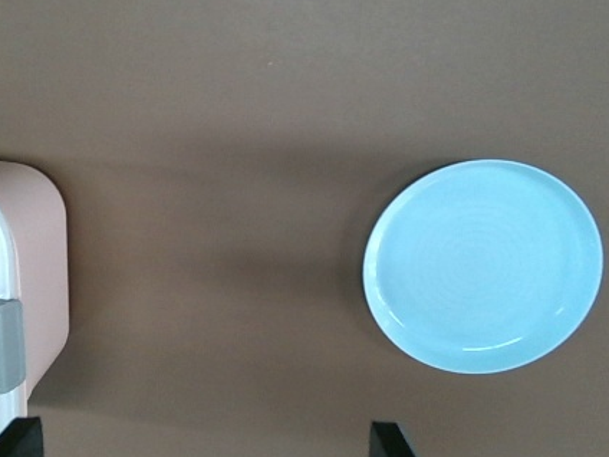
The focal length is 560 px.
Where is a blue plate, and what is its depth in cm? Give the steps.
Location: (481, 269)
Edges: (364, 266), (602, 266)
Apparent span = 602 - 364 = 238 px
True span ≈ 18.6 cm
Depth = focal length × true span / apparent span = 560 × 18.6 / 238 = 43.8 cm
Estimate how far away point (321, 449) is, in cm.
54.0
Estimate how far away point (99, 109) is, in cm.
47.3
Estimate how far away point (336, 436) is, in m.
0.533
